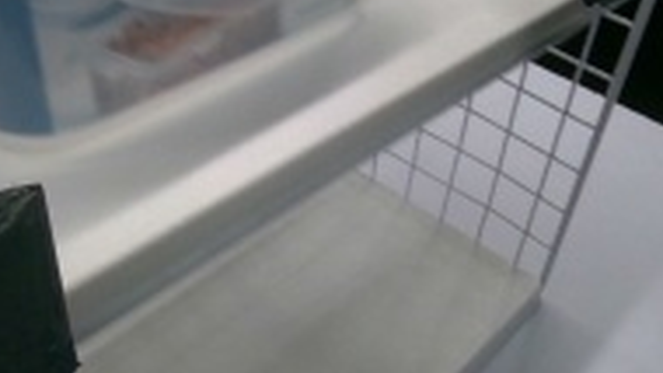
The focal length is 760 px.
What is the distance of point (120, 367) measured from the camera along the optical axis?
34.2 centimetres

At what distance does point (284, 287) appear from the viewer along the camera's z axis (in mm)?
388

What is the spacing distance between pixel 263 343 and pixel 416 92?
0.660 feet

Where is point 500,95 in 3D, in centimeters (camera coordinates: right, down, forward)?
(12.6, -6.7, 56.2)

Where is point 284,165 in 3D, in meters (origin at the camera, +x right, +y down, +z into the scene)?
(-0.010, -0.004, 0.164)

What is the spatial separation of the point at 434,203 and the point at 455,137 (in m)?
0.07

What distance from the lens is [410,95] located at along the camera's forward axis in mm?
190

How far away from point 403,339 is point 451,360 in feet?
0.09

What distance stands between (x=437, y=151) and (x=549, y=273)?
129 millimetres

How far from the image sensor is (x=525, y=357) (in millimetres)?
380

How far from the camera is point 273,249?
0.41 m

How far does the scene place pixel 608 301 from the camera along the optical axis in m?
0.41

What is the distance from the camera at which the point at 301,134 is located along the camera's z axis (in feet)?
0.56

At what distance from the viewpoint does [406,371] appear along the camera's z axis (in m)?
0.35

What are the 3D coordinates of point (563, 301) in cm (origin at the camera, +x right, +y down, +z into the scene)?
(12.9, 6.4, 41.1)

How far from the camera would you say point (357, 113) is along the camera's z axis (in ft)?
0.59
